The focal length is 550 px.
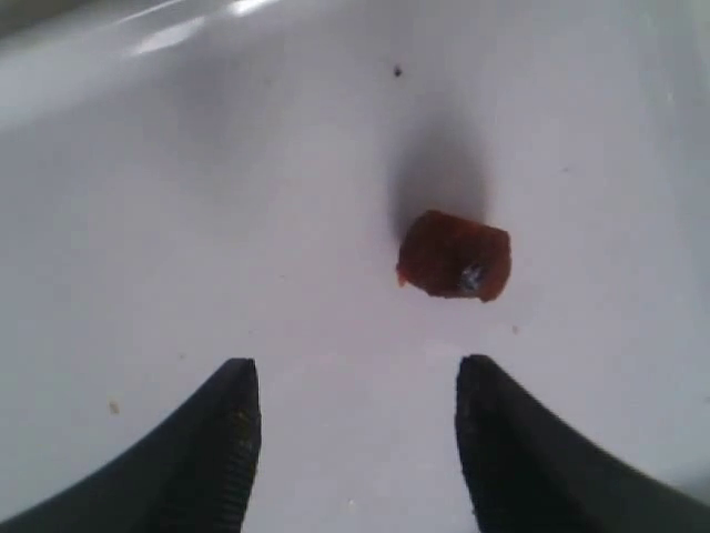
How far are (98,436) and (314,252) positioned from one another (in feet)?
0.284

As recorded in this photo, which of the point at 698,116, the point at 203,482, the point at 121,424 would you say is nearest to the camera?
the point at 203,482

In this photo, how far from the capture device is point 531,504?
0.077 m

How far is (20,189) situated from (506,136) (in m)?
0.136

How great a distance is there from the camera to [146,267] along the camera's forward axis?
15.7cm

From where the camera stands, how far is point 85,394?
16.4 centimetres

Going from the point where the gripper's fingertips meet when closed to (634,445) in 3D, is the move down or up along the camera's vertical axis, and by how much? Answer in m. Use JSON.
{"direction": "down", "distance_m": 0.024}

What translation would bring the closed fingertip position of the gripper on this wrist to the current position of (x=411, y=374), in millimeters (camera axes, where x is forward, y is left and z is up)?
(38, -15, -4)

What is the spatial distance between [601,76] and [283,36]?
0.277ft

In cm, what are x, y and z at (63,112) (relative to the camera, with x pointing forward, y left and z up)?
(15.3, 8.0, 3.7)

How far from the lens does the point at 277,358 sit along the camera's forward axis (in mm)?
159

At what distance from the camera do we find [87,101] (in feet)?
0.498

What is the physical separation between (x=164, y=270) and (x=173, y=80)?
53mm

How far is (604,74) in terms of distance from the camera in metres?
0.145

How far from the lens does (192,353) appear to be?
161 mm

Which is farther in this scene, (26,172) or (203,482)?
(26,172)

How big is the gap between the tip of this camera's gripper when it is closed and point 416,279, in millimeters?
35

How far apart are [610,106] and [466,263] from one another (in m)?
0.059

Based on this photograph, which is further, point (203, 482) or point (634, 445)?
point (634, 445)

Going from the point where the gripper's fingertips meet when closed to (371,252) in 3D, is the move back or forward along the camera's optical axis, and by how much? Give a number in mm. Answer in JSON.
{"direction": "forward", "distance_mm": 34}

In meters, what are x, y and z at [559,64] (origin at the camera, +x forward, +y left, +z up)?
(0.145, -0.054, 0.047)

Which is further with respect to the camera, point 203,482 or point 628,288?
point 628,288

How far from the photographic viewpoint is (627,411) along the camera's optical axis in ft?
0.514

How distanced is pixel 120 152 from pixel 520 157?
0.110 m

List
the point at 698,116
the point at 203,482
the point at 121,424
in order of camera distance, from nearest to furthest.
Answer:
the point at 203,482
the point at 698,116
the point at 121,424

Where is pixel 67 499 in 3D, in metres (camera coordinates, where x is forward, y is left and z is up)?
(0.068, 0.035, -0.031)

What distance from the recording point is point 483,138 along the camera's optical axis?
0.486 feet
